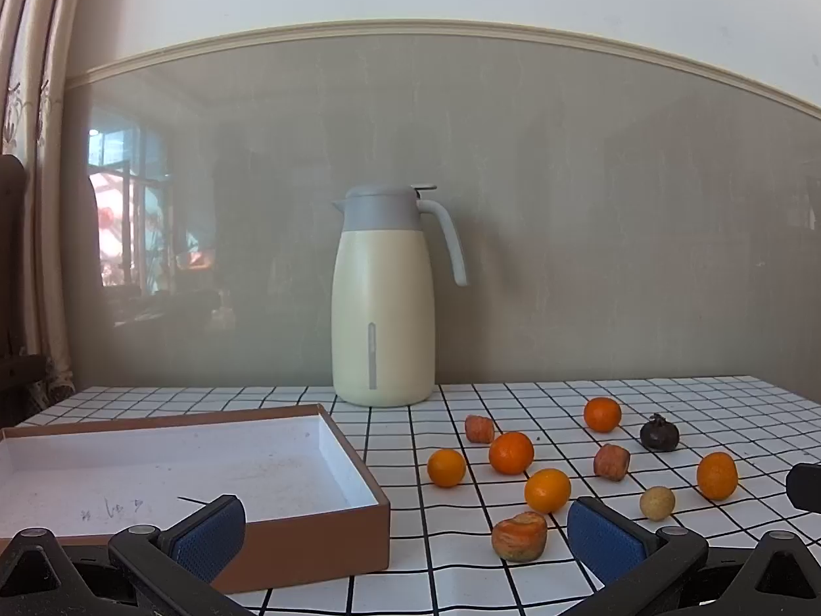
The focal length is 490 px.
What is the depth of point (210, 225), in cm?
70.3
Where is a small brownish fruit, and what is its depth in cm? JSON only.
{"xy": [519, 540], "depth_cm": 29.1}
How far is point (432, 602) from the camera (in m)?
0.262
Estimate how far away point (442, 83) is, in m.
0.662
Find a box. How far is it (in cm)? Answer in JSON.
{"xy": [81, 480], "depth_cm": 37.8}
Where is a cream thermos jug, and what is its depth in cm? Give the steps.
Pixel: (384, 284)
Opposite edges: (397, 404), (401, 186)
Size in the image = sqrt((401 - 397)^2 + (404 - 186)^2) = 218 px
Physical size ≈ 27.3 cm
Depth = focal length * physical size / size in the image = 490 * 27.3 / 218 = 61.4 cm
